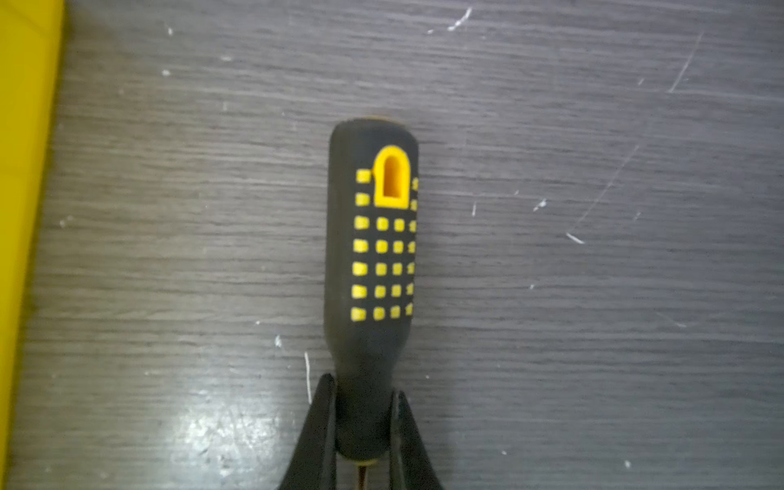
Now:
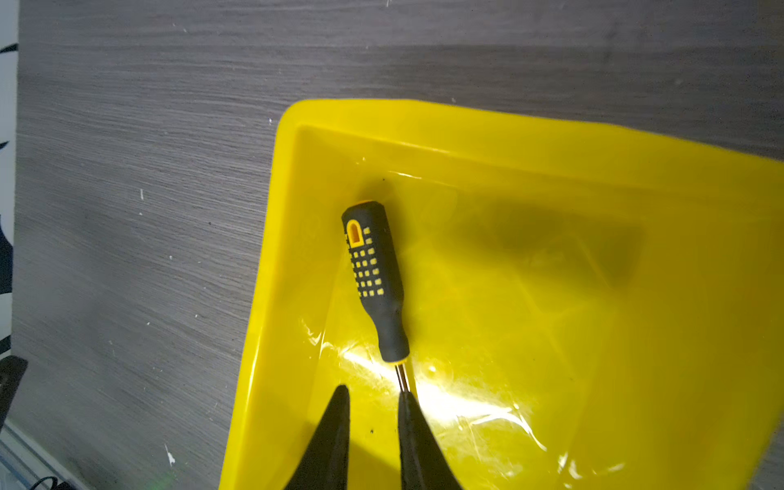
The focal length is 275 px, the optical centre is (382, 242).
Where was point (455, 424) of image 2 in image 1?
out of view
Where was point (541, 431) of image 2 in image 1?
out of view
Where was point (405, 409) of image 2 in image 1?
on the gripper
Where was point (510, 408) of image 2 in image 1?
out of view
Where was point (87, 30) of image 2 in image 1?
out of view
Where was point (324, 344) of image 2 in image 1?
out of view
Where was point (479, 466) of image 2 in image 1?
out of view
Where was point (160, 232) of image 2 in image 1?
out of view
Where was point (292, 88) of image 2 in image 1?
out of view
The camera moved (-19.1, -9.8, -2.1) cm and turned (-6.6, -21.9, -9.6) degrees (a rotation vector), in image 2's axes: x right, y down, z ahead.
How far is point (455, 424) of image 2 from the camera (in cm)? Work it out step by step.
Match in image 1: out of view, so can't triangulate
Depth ~ 17.3 cm
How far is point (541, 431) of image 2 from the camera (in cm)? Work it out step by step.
Match in image 1: out of view, so can't triangulate
Depth ~ 15.6 cm
